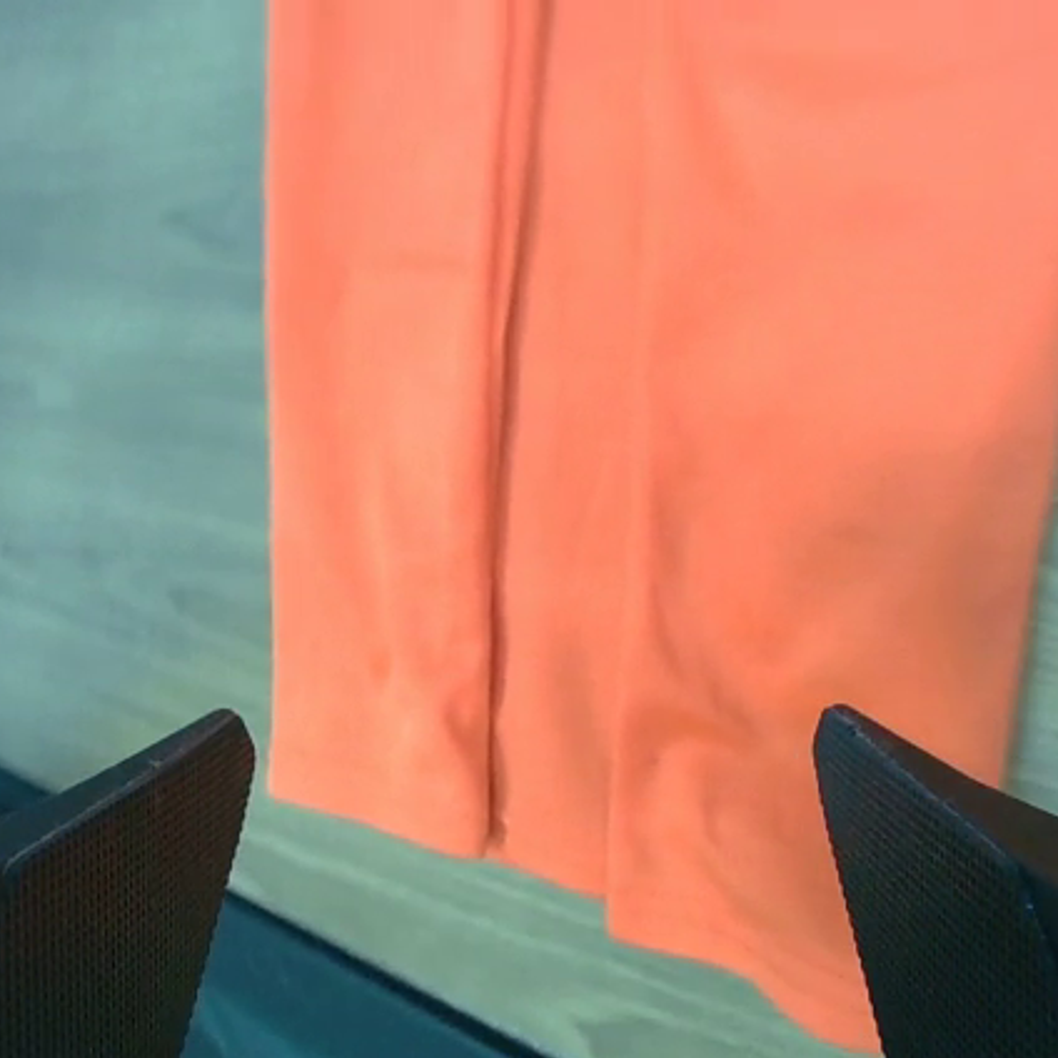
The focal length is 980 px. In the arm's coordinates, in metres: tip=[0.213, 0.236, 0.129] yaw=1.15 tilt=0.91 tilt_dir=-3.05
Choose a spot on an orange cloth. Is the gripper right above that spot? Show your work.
Orange cloth: pixel (672, 305)
Going straight down, the gripper lands at: (784, 637)
Error right in the image ≈ -0.030 m
Error up in the image ≈ 0.083 m
Image right, in the arm's axes = (cos(yaw), sin(yaw)) = (cos(1.15), sin(1.15)) = (0.408, 0.913)
Image up, in the arm's axes = (-sin(yaw), cos(yaw)) = (-0.913, 0.408)
Move = error right × image right + error up × image up = -0.030 × (0.408, 0.913) + 0.083 × (-0.913, 0.408) = (-0.088, 0.006) m
New position = tip + move = (0.213, 0.236) + (-0.088, 0.006) = (0.125, 0.242) m
Length of the move = √((-0.088)² + 0.006²) = 0.088 m
Lined up (within 0.02 m)? 0.088 ≥ 0.02, so no
